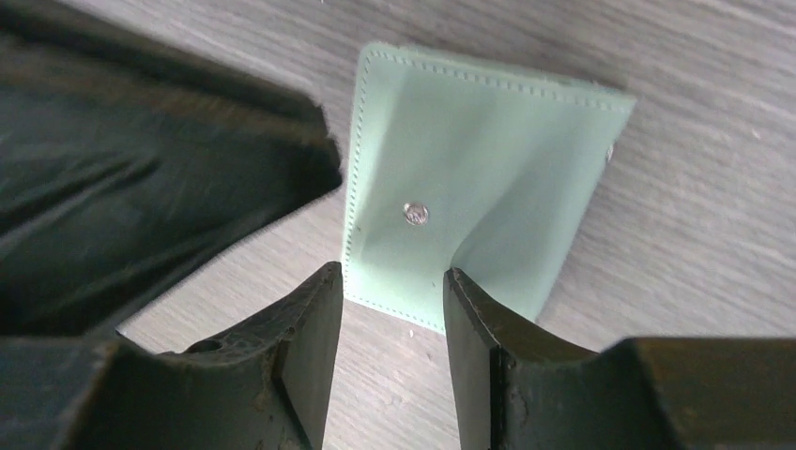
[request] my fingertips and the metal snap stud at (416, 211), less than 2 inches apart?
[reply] Yes.
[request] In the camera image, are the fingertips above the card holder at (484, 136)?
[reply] No.
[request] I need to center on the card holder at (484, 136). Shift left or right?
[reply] Right.
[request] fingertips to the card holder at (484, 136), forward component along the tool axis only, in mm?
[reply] Roughly 16 millimetres.
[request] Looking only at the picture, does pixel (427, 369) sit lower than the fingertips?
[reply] Yes.
